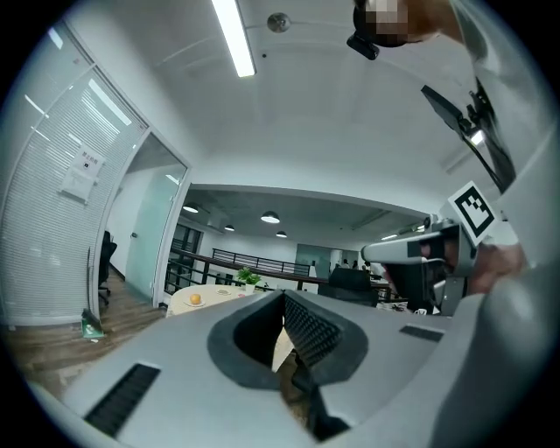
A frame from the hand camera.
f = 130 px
What distance is the spot at pixel (x=322, y=186) from the camera at? -> About 1.79m
I'd like the distance from the camera to the spot at pixel (x=294, y=251). -> About 7.11m
what is the distance from camera to the spot at pixel (x=187, y=232) minus the distance to the spot at pixel (x=217, y=121) -> About 3.75m
Estimate the distance between the camera and the spot at pixel (x=298, y=246). -> About 7.16m
